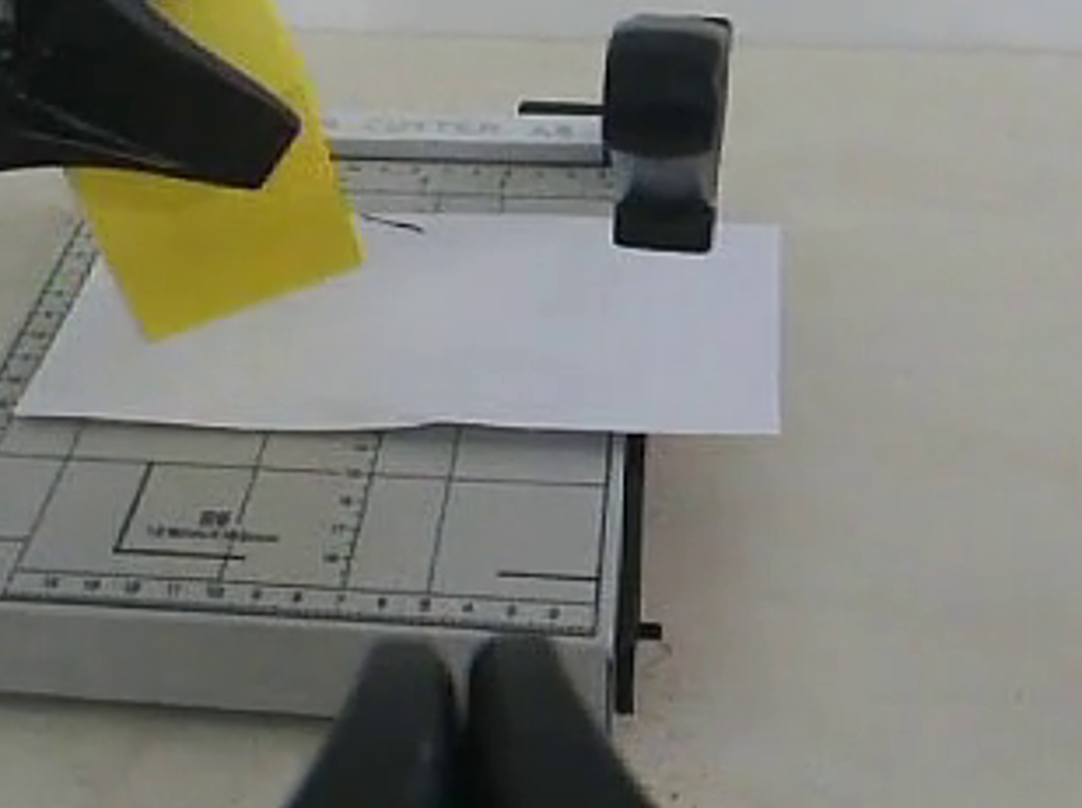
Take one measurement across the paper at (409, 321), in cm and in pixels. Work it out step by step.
Actual size: about 20.1 cm
Edges: (69, 318), (779, 325)
Apparent size = sqrt((779 - 69)^2 + (325 - 318)^2) = 710 px
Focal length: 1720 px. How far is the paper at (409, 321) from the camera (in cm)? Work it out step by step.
Depth = focal length * actual size / apparent size = 1720 * 20.1 / 710 = 48.7 cm
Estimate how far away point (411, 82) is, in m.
0.674
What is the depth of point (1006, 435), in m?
0.492
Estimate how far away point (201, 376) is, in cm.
47.1
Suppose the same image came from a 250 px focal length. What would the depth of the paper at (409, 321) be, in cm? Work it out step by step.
Depth = focal length * actual size / apparent size = 250 * 20.1 / 710 = 7.1 cm
